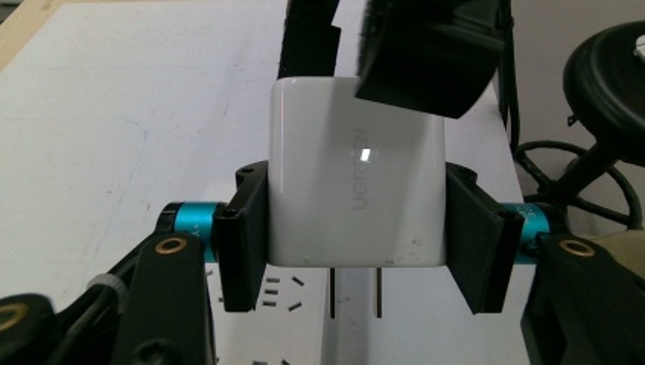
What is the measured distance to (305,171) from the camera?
0.264 feet

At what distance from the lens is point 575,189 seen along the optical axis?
74.5 centimetres

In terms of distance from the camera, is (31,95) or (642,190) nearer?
(31,95)

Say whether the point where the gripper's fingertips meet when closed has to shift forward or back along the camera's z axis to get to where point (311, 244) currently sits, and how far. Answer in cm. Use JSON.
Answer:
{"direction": "back", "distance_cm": 3.2}

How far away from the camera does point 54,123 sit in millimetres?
305

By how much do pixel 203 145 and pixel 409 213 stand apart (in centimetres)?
23.6

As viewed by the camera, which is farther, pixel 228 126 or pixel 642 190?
pixel 642 190

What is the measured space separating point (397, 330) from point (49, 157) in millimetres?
315

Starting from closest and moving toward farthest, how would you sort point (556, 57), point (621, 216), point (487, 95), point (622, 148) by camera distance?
1. point (487, 95)
2. point (622, 148)
3. point (621, 216)
4. point (556, 57)

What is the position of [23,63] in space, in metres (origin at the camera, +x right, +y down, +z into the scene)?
(-0.325, -0.130, 0.356)

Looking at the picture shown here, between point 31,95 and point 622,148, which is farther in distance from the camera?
point 622,148

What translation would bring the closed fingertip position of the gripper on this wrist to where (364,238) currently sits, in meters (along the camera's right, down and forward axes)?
(0.001, 0.006, -0.032)

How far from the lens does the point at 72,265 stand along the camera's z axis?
230 mm

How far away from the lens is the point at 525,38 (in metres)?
1.201

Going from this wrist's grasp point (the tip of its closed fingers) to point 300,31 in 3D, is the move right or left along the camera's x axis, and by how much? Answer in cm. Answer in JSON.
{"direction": "left", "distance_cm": 1.8}

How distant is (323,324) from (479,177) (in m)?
0.157

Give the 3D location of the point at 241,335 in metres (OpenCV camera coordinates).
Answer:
(-0.043, 0.080, 0.172)

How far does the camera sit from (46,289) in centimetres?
22.2

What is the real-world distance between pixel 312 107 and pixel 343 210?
2.7cm

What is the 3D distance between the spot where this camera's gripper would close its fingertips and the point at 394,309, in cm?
11.6

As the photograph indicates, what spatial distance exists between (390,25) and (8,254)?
30.9cm

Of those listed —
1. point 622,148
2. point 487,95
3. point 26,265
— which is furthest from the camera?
point 622,148

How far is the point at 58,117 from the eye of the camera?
30.8cm

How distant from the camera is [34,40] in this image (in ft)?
1.235

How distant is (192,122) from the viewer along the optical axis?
0.960ft

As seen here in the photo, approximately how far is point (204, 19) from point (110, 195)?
0.758 ft

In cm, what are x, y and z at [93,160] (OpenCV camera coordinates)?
(-19.4, -1.9, 27.8)
